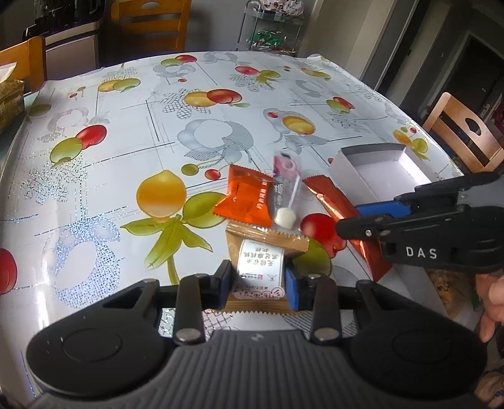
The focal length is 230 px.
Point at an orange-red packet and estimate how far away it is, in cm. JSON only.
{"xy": [244, 203], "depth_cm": 22.1}
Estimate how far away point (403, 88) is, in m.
2.56
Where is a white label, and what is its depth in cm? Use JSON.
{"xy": [260, 269], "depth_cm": 14.2}
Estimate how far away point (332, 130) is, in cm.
38.0
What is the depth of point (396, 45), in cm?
176.2
